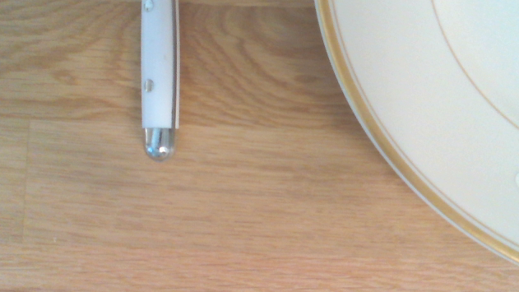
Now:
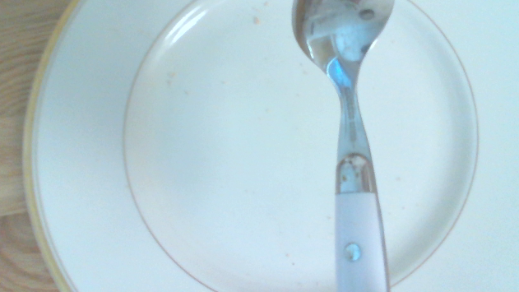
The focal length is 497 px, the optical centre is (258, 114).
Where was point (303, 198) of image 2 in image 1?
out of view
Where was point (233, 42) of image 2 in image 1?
out of view
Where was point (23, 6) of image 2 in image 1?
out of view
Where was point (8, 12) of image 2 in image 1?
out of view
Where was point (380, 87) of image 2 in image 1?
out of view
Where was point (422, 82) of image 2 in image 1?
out of view
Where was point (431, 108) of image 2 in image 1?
out of view
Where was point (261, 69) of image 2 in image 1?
out of view
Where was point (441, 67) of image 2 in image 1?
out of view
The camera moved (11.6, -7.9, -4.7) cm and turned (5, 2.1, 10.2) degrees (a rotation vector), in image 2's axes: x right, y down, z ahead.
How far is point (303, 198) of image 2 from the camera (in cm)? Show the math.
In image 1: out of view, so can't triangulate
Depth ≈ 25.1 cm
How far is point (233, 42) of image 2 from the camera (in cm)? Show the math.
In image 1: out of view, so can't triangulate
Depth ≈ 25.7 cm
